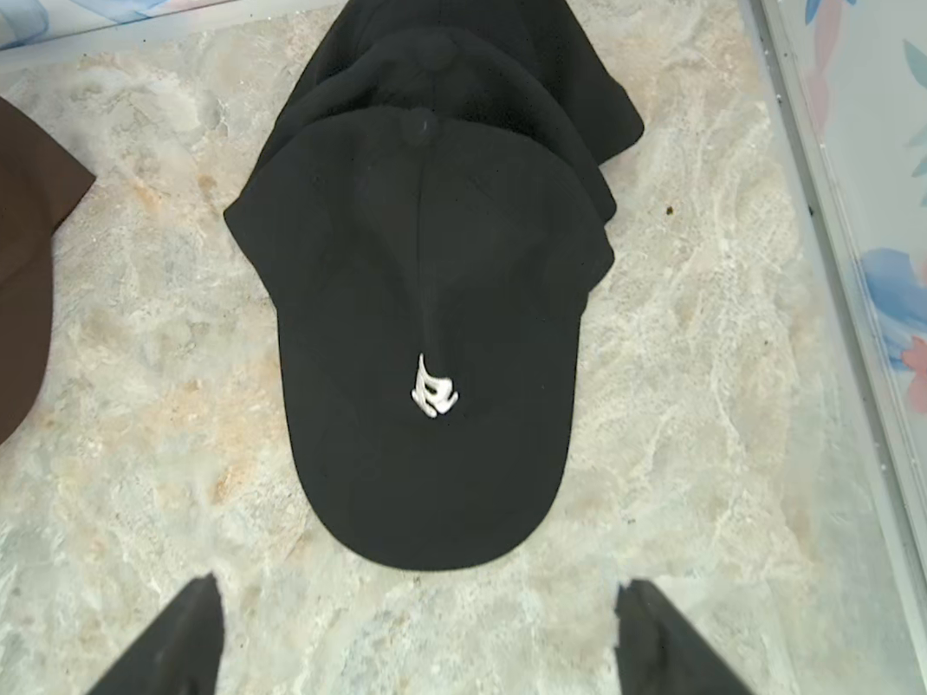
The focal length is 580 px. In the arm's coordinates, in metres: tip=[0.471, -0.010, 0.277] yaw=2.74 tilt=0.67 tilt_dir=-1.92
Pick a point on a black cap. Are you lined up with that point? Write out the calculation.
Black cap: pixel (416, 228)
Going straight down, the gripper lands at: (446, 470)
Offset right in the picture ≈ -0.013 m
Offset up in the picture ≈ 0.100 m
Picture right, in the arm's axes = (cos(yaw), sin(yaw)) = (cos(2.74), sin(2.74)) = (-0.920, 0.391)
Picture up, in the arm's axes = (-sin(yaw), cos(yaw)) = (-0.391, -0.920)
Move = offset right * picture right + offset up * picture up = -0.013 * (-0.920, 0.391) + 0.100 * (-0.391, -0.920) = (-0.027, -0.097) m
Target = tip + move = (0.471, -0.010) + (-0.027, -0.097) = (0.444, -0.107) m
Distance to move = sqrt((-0.027)^2 + (-0.097)^2) = 0.101 m
Lined up (within 0.02 m)? 0.101 >= 0.02, so no
